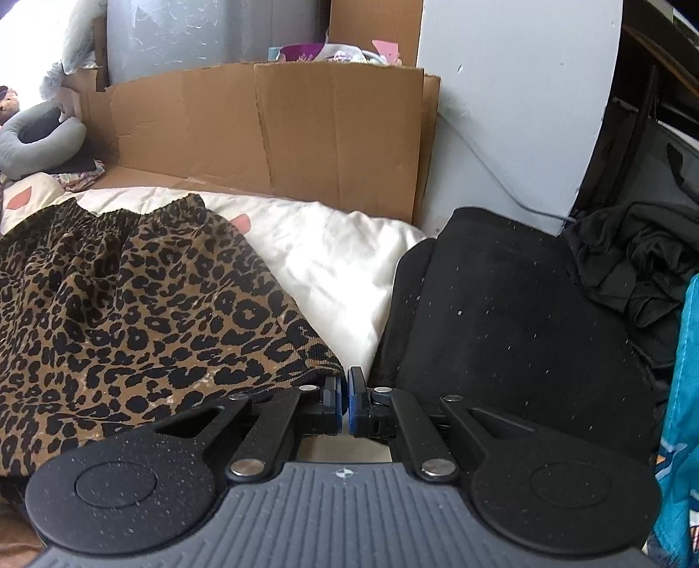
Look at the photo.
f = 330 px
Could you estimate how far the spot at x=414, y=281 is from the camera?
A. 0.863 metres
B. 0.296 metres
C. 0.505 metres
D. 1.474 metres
B. 0.296 metres
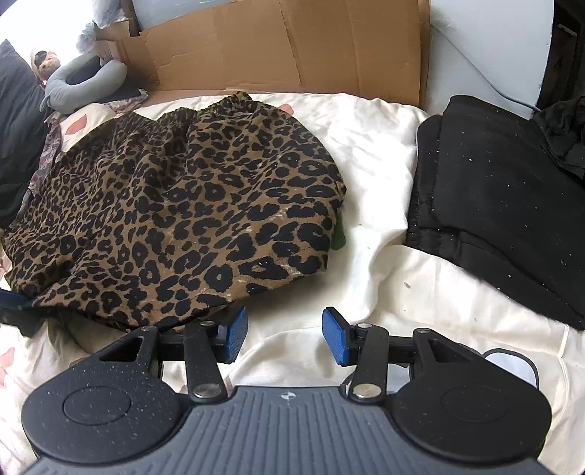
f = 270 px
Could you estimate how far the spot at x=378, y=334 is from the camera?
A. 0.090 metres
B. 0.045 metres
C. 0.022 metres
A. 0.090 metres
